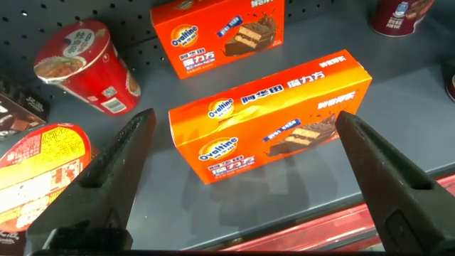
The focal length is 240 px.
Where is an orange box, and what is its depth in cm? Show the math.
Pixel: (242, 128)
Endpoints: (179, 150), (368, 84)
Size in the image = √((368 - 179)² + (150 - 84)²) = 200 px
True size ≈ 17.2 cm
Distance = focal length × true size / size in the image = 240 × 17.2 / 200 = 20.6 cm
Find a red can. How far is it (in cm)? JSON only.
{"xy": [79, 64], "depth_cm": 26.3}
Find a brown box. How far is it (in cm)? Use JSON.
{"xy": [24, 109], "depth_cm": 34.4}
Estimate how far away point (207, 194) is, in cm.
27.2
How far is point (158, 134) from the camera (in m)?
0.328
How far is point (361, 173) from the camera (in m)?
0.101
